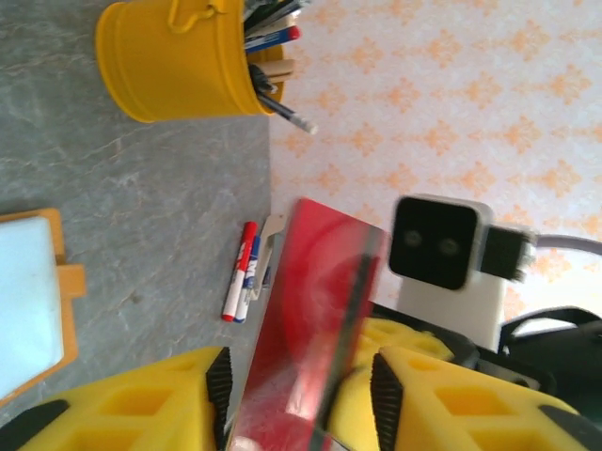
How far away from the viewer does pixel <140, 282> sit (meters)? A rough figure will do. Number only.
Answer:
0.32
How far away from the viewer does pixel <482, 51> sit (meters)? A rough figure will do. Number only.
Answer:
0.57
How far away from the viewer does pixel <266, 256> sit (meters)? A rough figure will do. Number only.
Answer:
0.58
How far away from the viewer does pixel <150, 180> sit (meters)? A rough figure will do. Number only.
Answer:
0.33
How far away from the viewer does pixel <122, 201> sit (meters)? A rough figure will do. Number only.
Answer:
0.30
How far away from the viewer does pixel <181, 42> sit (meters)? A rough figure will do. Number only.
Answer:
0.24
